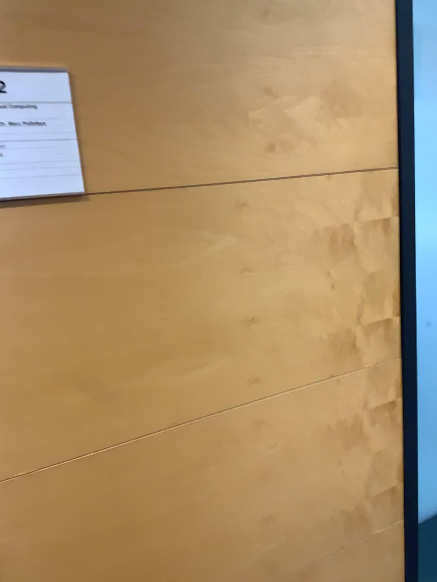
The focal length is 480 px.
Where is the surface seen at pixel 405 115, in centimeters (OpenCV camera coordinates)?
(47, -42, 120)

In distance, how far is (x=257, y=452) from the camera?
114 centimetres

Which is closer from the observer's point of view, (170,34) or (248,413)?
(170,34)

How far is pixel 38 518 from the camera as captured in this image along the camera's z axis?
930 millimetres

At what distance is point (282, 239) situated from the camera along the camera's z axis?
3.60 feet

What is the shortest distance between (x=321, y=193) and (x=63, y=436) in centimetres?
76

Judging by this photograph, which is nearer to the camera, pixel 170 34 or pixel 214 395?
pixel 170 34

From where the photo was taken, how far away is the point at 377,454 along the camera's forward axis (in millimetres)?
1328

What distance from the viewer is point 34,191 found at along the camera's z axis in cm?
84

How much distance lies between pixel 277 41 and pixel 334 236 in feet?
1.48

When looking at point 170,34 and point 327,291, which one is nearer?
point 170,34

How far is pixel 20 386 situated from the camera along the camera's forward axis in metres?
0.88

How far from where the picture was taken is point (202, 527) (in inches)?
43.4

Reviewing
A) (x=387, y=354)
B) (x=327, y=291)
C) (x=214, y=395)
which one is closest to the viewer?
(x=214, y=395)

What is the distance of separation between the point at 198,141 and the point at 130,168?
15cm

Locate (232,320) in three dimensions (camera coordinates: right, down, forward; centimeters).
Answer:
(3, 8, 106)

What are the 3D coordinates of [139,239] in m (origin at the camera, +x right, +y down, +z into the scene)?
(-0.15, -0.09, 0.94)

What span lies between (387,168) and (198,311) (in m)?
0.61

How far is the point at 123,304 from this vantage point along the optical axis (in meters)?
0.95

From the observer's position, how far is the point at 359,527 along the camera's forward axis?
134cm

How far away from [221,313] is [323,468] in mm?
524

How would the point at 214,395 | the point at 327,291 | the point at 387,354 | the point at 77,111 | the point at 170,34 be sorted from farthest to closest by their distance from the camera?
the point at 387,354, the point at 327,291, the point at 214,395, the point at 170,34, the point at 77,111

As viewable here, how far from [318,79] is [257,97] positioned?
6.6 inches
